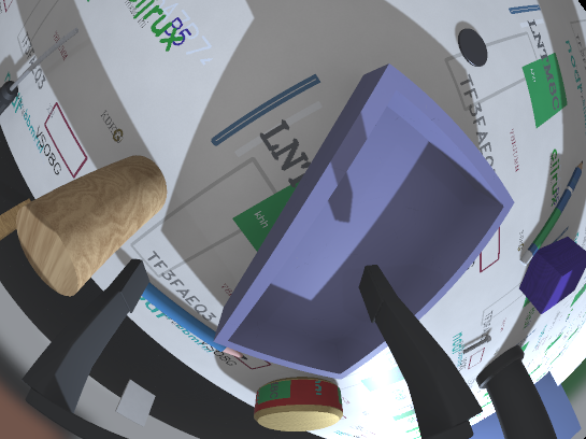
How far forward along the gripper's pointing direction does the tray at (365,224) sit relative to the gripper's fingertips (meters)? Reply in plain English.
The tray at (365,224) lies ahead of the gripper tips, along the gripper axis, by 0.016 meters.
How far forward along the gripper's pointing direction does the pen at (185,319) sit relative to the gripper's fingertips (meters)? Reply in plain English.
The pen at (185,319) lies ahead of the gripper tips, along the gripper axis, by 0.012 meters.
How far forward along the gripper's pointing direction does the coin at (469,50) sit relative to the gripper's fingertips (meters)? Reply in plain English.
The coin at (469,50) lies ahead of the gripper tips, along the gripper axis, by 0.018 meters.
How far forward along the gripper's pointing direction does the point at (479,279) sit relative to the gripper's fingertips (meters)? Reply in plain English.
The point at (479,279) lies ahead of the gripper tips, along the gripper axis, by 0.011 meters.
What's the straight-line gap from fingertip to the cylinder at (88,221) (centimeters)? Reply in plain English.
Measured at the fingertips, my distance to the cylinder at (88,221) is 7.1 centimeters.
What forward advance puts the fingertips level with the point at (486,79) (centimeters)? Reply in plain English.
Projected onto the approach axis, the distance from the fingertips to the point at (486,79) comes to 1.9 centimeters.
